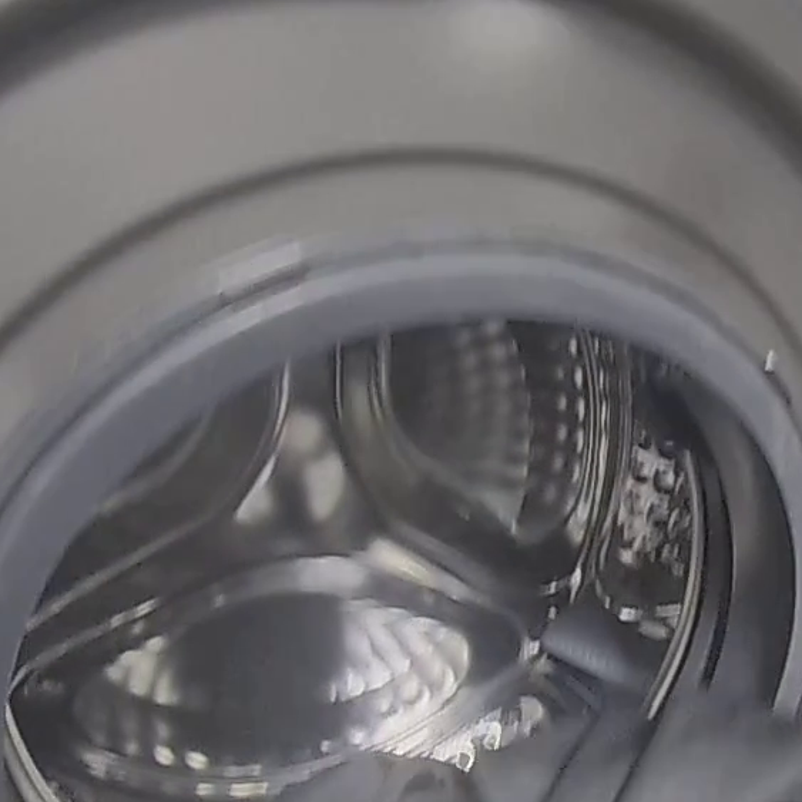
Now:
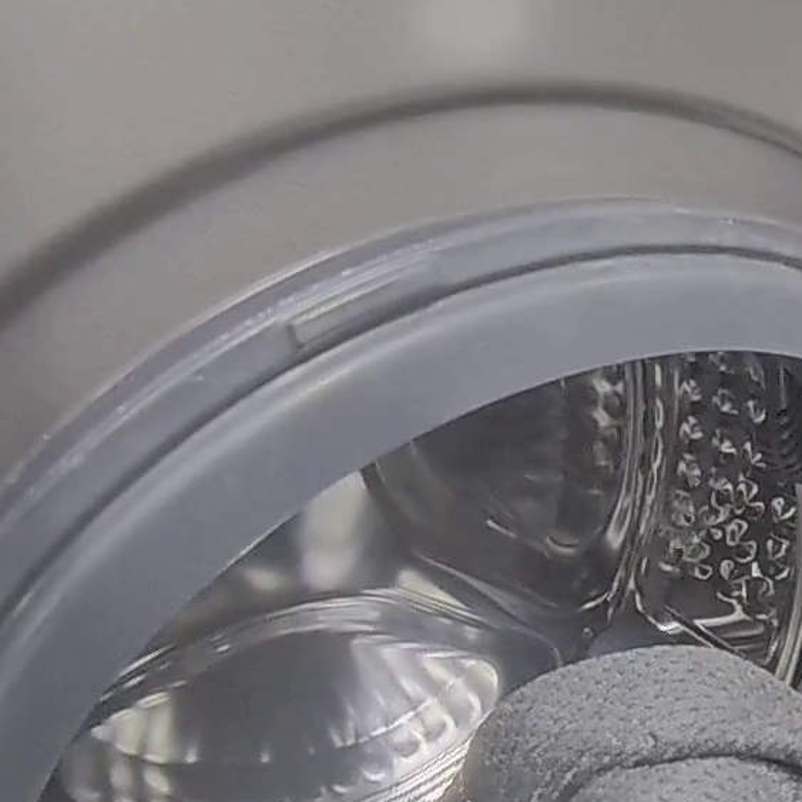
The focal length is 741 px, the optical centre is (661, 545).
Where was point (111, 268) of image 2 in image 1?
[136, 266]
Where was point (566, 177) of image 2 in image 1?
[396, 215]
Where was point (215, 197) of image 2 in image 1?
[191, 231]
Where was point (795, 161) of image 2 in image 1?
[573, 195]
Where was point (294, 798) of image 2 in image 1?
[280, 750]
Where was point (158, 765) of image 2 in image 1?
[163, 710]
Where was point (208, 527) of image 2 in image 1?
[179, 405]
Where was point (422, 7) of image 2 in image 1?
[303, 124]
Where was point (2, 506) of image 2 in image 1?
[71, 386]
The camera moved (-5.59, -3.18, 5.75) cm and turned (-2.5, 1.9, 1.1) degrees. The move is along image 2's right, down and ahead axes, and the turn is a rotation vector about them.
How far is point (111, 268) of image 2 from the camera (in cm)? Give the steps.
In image 1: (136, 266)
Lens distortion: too large to triangulate
Estimated depth ≈ 6.6 cm
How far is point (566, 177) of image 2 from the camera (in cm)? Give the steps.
In image 1: (396, 215)
Lens distortion: too large to triangulate
Estimated depth ≈ 9.7 cm
